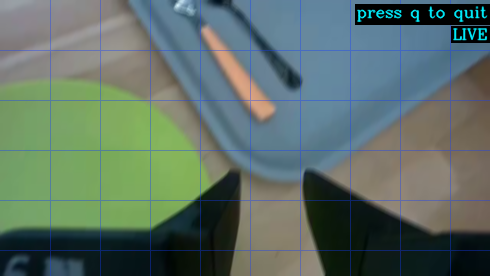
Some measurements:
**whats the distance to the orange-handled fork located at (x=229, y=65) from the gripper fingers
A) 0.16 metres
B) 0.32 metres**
A

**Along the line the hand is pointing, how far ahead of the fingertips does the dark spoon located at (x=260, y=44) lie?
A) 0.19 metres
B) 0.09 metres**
A

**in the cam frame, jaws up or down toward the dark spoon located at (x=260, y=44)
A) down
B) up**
B

